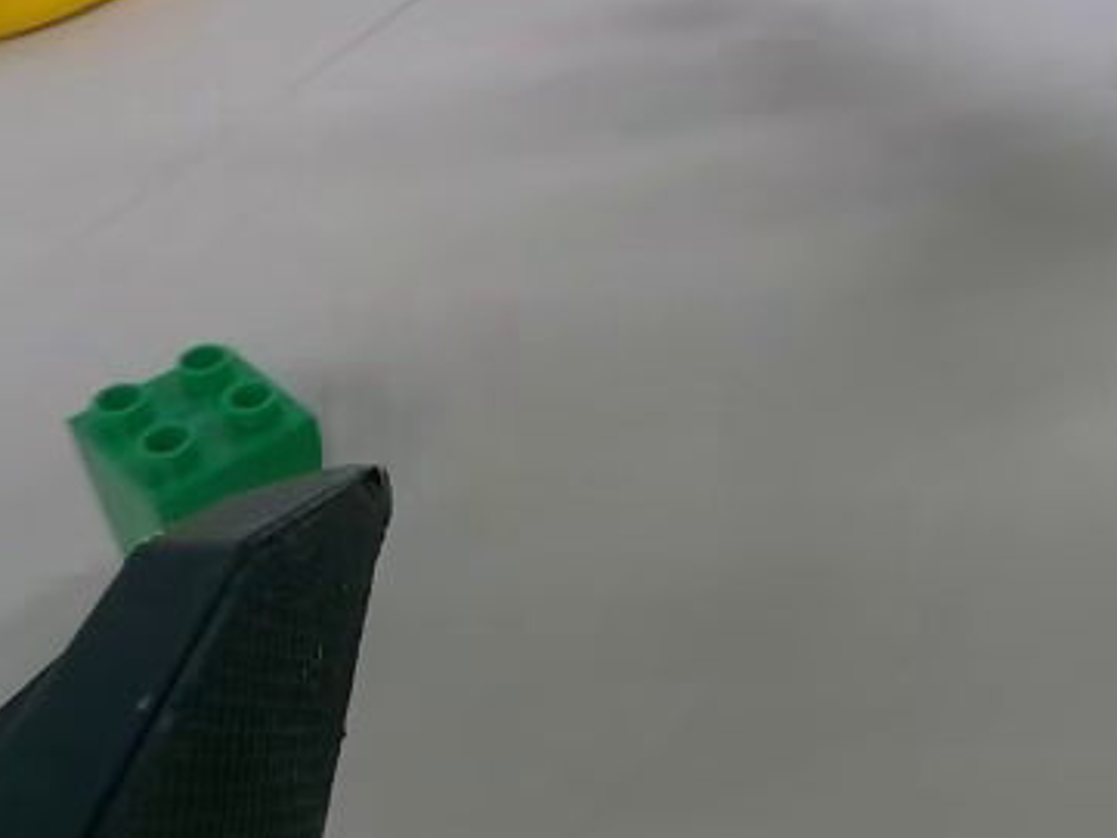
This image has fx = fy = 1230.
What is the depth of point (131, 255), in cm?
34.0
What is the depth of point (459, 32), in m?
0.46
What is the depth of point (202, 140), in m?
0.39
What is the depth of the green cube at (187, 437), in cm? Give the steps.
Actual size ≈ 4.1 cm
Endpoints: (90, 478), (287, 395)
Size in pixels = √((287 − 90)² + (478 − 395)²) = 214 px
Distance = focal length × actual size ÷ size in pixels = 1230 × 4.1 ÷ 214 = 23.6 cm
